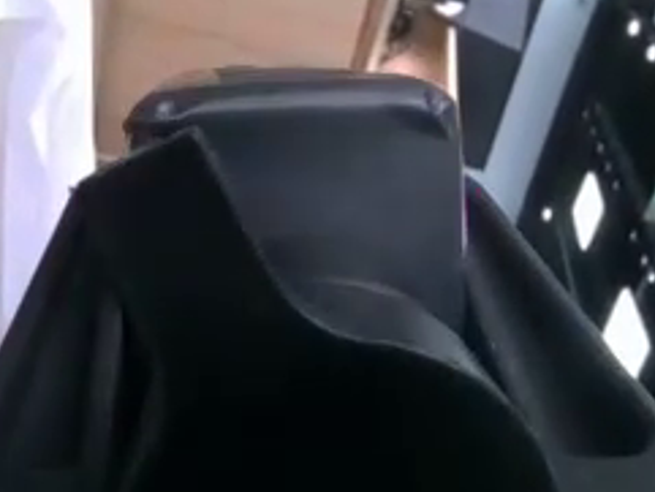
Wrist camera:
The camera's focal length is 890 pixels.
<question>depth from camera for the surface at (134, 17)</question>
<answer>About 87.2 cm.</answer>
<question>At what distance from the camera does the surface at (42, 25) appear?</question>
<answer>About 44.0 cm.</answer>
<question>Range to the surface at (20, 6)?</question>
<answer>About 42.9 cm.</answer>
<question>Say the depth of the surface at (9, 74).</question>
<answer>About 45.6 cm.</answer>
<question>What depth would a depth sensor at the camera report for the surface at (74, 74)?</question>
<answer>About 46.3 cm.</answer>
<question>Estimate how far from the lens the surface at (23, 112) is.</question>
<answer>About 46.8 cm.</answer>
